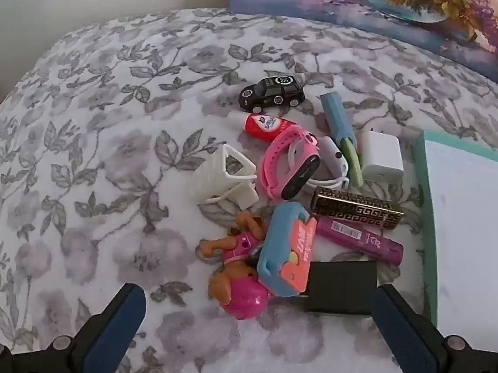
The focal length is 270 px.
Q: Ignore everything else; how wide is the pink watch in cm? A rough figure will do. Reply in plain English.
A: It measures about 6 cm.
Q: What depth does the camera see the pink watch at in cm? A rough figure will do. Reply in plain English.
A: That's 21 cm.
